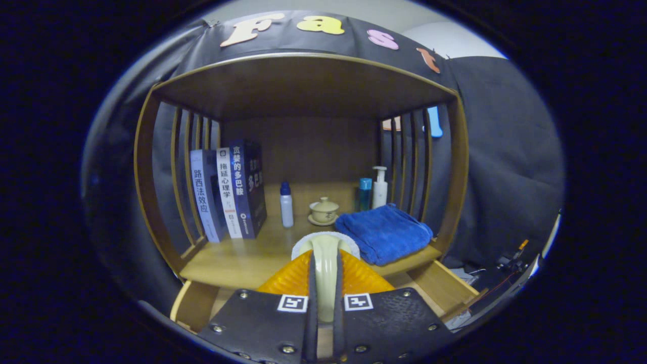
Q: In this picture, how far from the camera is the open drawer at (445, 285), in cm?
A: Around 21.0 centimeters.
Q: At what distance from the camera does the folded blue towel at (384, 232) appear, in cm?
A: Around 29.3 centimeters.
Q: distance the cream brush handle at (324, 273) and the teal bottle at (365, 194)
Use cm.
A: Around 40.5 centimeters.
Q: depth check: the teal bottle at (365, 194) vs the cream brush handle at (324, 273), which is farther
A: The teal bottle.
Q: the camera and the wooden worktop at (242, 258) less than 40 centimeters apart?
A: Yes.
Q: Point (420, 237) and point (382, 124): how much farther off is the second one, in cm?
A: Around 22.1 centimeters.
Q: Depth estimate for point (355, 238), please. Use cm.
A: Around 30.6 centimeters.
